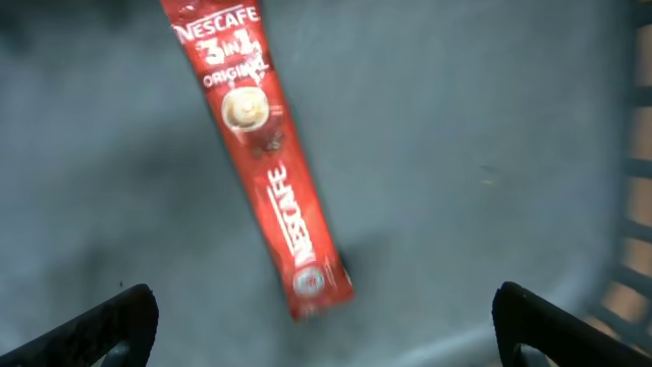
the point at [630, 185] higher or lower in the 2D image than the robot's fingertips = higher
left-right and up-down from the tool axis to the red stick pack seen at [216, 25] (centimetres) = left 4 and up 7
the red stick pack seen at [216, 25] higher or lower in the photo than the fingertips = higher
